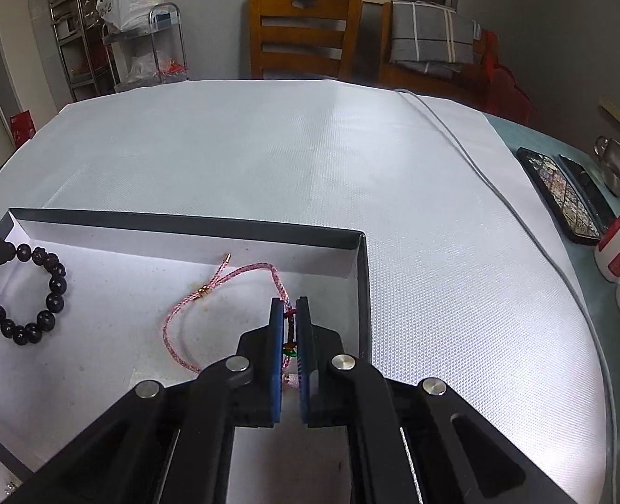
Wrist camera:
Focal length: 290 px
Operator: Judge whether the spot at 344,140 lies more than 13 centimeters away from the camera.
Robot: yes
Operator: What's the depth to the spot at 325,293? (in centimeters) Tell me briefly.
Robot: The camera depth at the spot at 325,293 is 16.8 centimeters.
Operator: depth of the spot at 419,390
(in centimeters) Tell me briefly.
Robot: The spot at 419,390 sits 7.0 centimeters from the camera.
